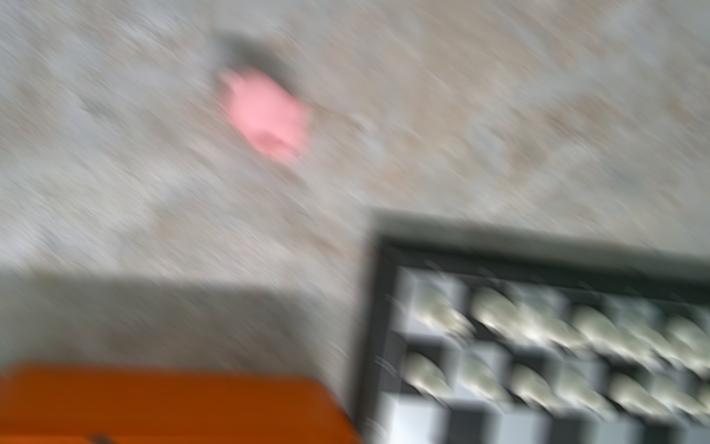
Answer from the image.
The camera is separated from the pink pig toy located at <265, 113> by 21 cm.
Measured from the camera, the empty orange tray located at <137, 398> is 21 cm away.
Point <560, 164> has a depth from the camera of 30 cm.
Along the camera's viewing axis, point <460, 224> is 28 cm out.
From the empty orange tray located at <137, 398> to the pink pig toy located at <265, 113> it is 14 cm.
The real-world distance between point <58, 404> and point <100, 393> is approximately 2 cm.
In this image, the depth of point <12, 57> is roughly 19 cm.
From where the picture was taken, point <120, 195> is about 22 cm away.
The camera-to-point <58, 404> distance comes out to 19 cm.
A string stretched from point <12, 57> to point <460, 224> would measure 25 cm.
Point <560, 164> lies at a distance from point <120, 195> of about 25 cm.
